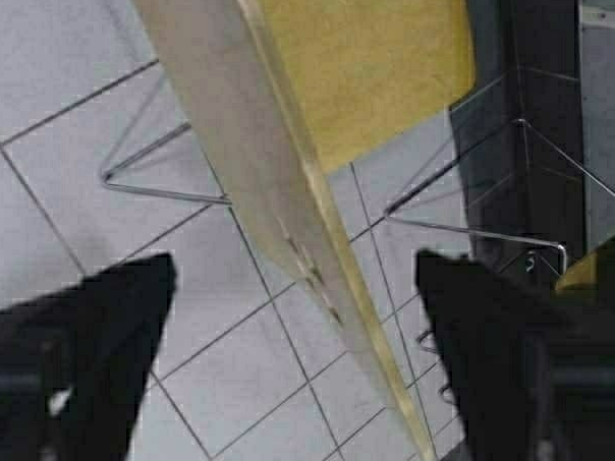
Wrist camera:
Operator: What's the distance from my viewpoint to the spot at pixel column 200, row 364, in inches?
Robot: About 49.7in from the camera.
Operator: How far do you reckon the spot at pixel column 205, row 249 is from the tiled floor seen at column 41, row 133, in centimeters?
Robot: Estimated: 34.6cm.
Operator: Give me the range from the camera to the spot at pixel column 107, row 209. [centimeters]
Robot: Approximately 105.0cm.
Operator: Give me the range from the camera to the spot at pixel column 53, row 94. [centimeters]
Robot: Estimated at 94.5cm.
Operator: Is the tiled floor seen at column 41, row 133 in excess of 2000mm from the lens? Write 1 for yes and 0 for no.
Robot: 0
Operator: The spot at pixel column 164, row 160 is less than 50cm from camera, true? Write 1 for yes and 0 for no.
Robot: 0
